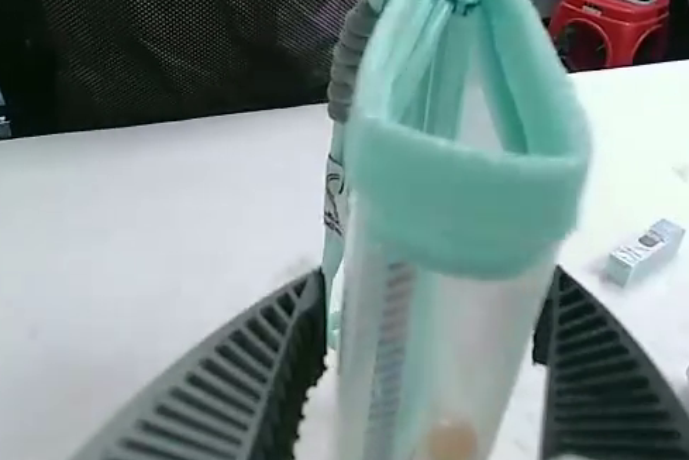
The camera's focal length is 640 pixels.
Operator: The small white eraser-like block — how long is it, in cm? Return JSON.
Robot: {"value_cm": 4.5}
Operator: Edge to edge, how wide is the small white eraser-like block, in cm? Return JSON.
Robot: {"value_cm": 1.7}
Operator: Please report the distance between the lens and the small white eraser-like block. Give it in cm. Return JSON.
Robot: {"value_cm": 30.9}
